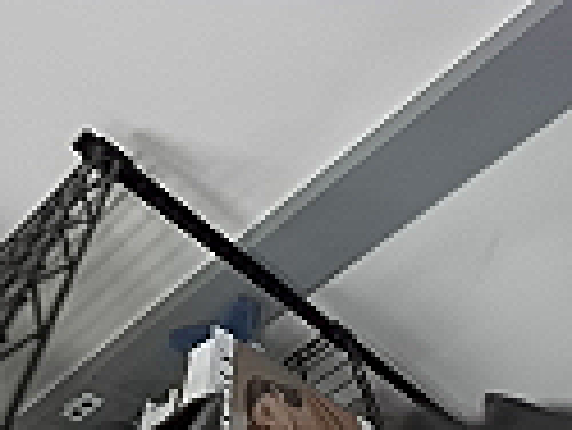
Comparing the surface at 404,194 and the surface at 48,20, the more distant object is the surface at 404,194.
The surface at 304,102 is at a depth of 43.5 cm.
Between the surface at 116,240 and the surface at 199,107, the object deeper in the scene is the surface at 116,240.
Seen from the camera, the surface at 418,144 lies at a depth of 45.1 cm.
